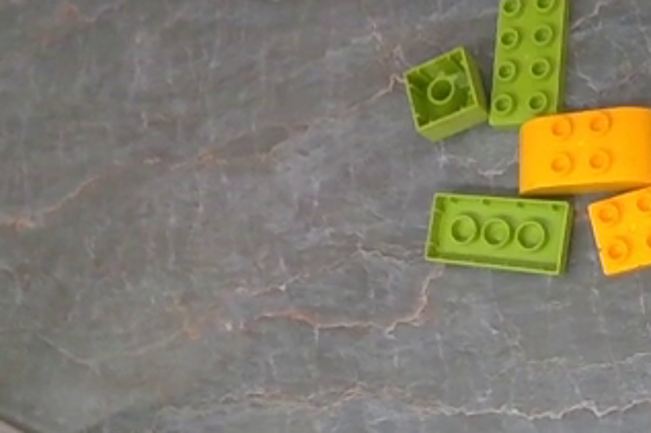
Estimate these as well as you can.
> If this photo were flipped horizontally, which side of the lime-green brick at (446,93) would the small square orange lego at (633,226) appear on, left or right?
Left.
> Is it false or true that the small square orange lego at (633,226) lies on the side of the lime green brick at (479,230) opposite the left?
True.
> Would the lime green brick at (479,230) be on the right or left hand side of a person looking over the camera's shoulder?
Right.
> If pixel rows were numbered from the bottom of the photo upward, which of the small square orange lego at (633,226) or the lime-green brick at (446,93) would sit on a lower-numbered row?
The small square orange lego.
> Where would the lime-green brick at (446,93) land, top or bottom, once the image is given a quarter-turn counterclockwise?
Top.
